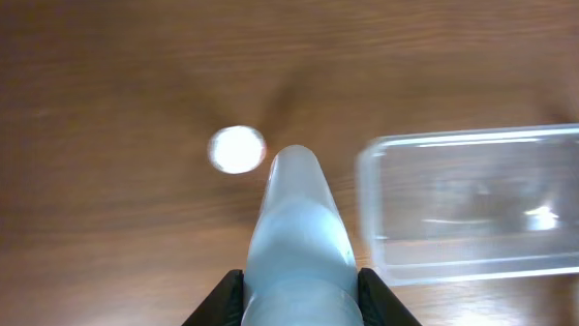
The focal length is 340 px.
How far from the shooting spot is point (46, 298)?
39.1 cm

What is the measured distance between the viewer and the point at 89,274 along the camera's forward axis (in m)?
0.390

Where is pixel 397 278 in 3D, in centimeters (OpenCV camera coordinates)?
(12.8, 13.7, 38.9)

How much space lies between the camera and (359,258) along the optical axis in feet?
1.274

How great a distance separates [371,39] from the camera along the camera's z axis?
38.2 cm

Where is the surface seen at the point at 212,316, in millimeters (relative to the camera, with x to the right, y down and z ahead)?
(-16, 31, 68)

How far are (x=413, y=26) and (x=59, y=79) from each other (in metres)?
0.404

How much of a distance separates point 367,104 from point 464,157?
0.433 feet

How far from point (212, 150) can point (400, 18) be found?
0.264 meters

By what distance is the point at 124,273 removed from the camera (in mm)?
390

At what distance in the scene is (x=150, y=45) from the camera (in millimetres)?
384

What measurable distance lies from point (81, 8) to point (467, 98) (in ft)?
1.478

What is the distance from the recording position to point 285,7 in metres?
0.382

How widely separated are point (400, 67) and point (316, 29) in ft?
0.346

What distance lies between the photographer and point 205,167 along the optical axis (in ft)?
1.267

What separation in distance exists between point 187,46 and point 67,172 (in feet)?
0.643

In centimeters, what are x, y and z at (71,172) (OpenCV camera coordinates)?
(-24.5, 1.1, 38.7)

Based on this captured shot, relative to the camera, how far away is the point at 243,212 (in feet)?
1.271
